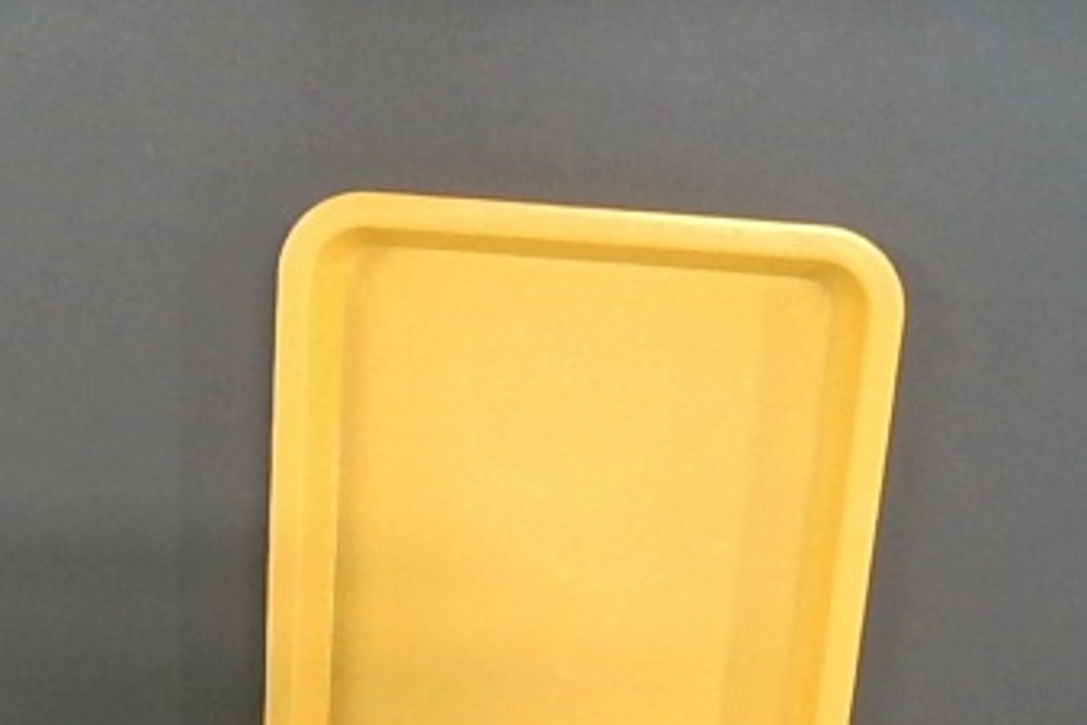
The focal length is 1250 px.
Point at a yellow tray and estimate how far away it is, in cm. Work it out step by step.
Location: (581, 437)
Edge pixels: (272, 542), (863, 590)
Size in the image = √((863 − 272)² + (590 − 542)²) = 593 px
Physical size ≈ 26.1 cm
Distance = focal length × physical size / size in the image = 1250 × 26.1 / 593 = 55.0 cm
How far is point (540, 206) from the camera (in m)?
0.52
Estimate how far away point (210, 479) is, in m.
0.58
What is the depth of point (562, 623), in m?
0.58
